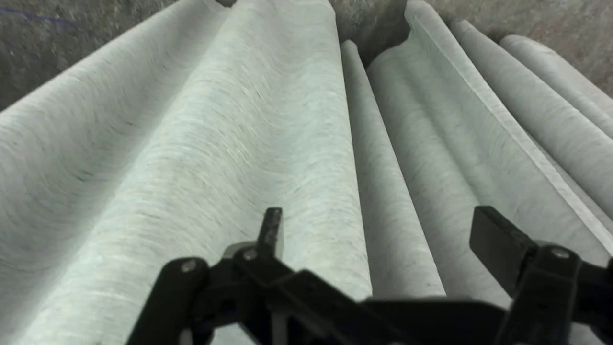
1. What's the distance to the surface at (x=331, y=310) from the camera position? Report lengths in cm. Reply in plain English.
Along the camera's viewing axis, the surface at (x=331, y=310) is 8.4 centimeters out.
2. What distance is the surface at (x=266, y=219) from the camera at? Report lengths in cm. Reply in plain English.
The depth of the surface at (x=266, y=219) is 14.1 centimeters.
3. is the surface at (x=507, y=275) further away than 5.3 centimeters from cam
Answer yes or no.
Yes
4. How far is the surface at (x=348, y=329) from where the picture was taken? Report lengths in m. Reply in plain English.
In this image, the depth of the surface at (x=348, y=329) is roughly 0.076 meters.
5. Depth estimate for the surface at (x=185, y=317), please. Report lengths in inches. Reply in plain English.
The camera sees the surface at (x=185, y=317) at a depth of 3.5 inches.
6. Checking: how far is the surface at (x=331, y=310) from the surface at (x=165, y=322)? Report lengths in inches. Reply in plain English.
The real-world distance between the surface at (x=331, y=310) and the surface at (x=165, y=322) is approximately 1.6 inches.
